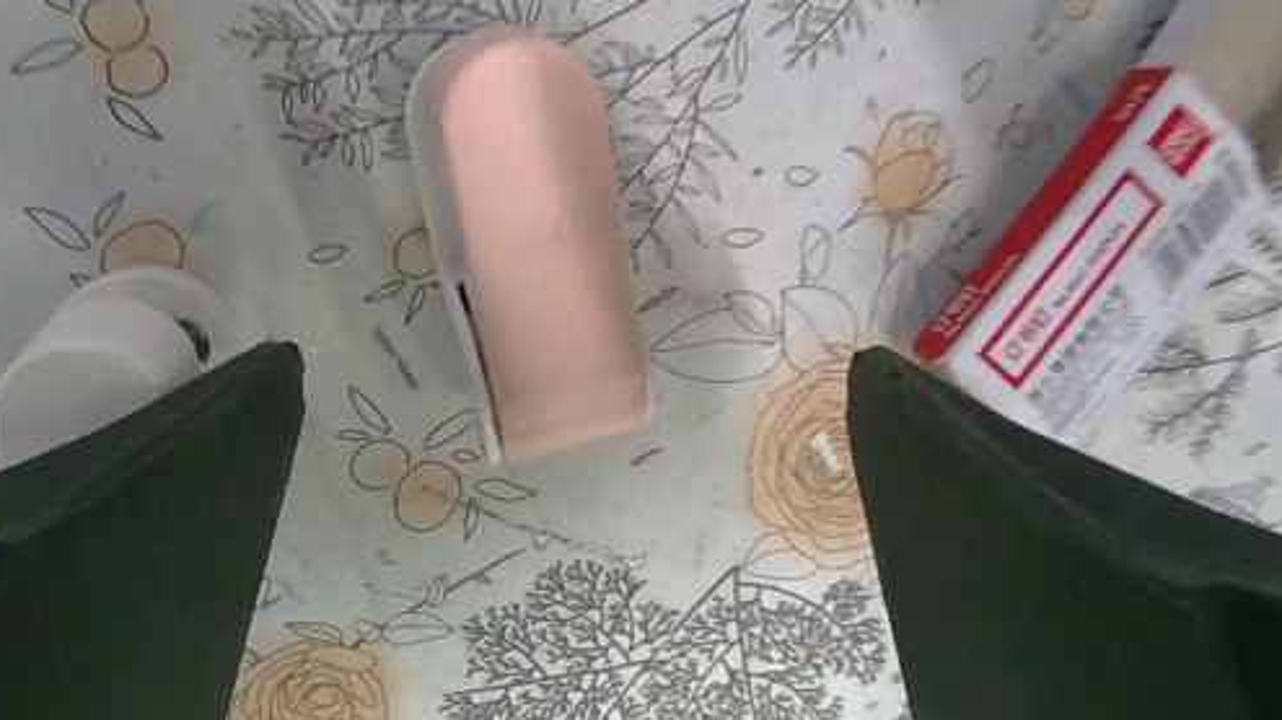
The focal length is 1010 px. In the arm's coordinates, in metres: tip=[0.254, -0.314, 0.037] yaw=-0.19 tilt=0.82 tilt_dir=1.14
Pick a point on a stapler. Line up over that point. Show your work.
Stapler: at (527, 247)
Spot straight below the gripper: (567, 367)
Offset right in the picture ≈ -0.009 m
Offset up in the picture ≈ 0.019 m
Picture right, in the arm's axes = (cos(yaw), sin(yaw)) = (cos(-0.19), sin(-0.19)) = (0.982, -0.189)
Picture up, in the arm's axes = (-sin(yaw), cos(yaw)) = (0.189, 0.982)
Move = offset right × picture right + offset up × picture up = -0.009 × (0.982, -0.189) + 0.019 × (0.189, 0.982) = (-0.005, 0.020) m
New position = tip + move = (0.254, -0.314) + (-0.005, 0.020) = (0.249, -0.294) m
Distance to move = √((-0.005)² + 0.020²) = 0.021 m
Lined up already (within 0.02 m)? 0.021 ≥ 0.02, so no
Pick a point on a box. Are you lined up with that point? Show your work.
Box: at (1094, 255)
Spot straight below the gripper: (567, 367)
Offset right in the picture ≈ 0.094 m
Offset up in the picture ≈ 0.014 m
Picture right, in the arm's axes = (cos(yaw), sin(yaw)) = (cos(-0.19), sin(-0.19)) = (0.982, -0.189)
Picture up, in the arm's axes = (-sin(yaw), cos(yaw)) = (0.189, 0.982)
Move = offset right × picture right + offset up × picture up = 0.094 × (0.982, -0.189) + 0.014 × (0.189, 0.982) = (0.095, -0.004) m
New position = tip + move = (0.254, -0.314) + (0.095, -0.004) = (0.349, -0.318) m
Distance to move = √(0.095² + (-0.004)²) = 0.095 m
Lined up (within 0.02 m)? 0.095 ≥ 0.02, so no
